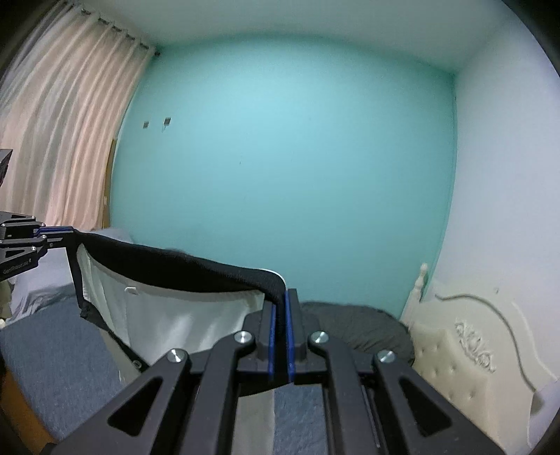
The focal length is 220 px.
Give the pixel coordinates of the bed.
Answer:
(53,357)

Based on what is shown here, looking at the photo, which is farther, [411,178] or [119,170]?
[119,170]

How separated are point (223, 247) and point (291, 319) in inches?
48.39

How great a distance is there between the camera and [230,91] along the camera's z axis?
1.129 meters

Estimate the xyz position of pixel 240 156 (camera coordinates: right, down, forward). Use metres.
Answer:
(-0.218, -0.472, 1.174)

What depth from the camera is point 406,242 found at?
3.356ft

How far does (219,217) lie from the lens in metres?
1.254

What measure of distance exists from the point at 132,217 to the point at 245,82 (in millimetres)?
1300

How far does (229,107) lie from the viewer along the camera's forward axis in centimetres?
114.6

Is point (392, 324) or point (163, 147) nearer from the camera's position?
point (392, 324)

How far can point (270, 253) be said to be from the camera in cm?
121.8

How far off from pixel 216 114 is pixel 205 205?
1.960 ft

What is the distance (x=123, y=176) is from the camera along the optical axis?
1417 mm

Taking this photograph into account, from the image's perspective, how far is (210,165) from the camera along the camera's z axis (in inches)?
48.15

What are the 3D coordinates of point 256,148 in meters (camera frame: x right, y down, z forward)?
(-0.125, -0.513, 1.145)

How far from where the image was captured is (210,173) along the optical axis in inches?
48.43

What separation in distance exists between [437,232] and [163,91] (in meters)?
2.149
